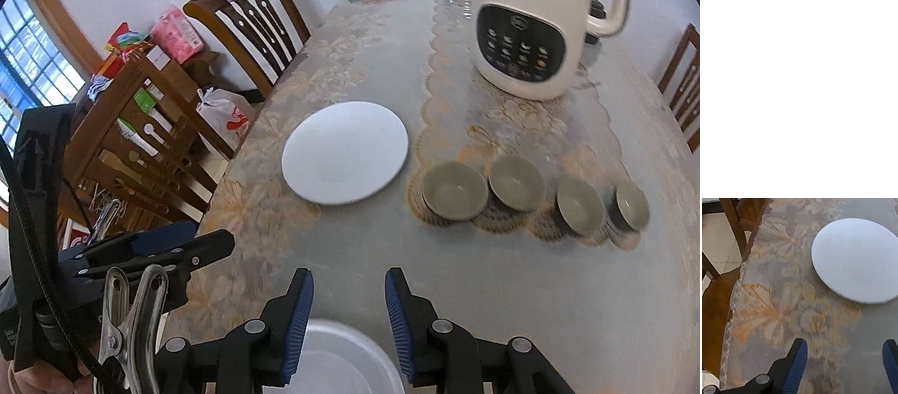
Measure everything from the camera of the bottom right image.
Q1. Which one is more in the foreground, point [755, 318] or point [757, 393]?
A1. point [757, 393]

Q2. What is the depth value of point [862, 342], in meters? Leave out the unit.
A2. 0.211

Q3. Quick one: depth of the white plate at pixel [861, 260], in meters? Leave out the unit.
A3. 0.261

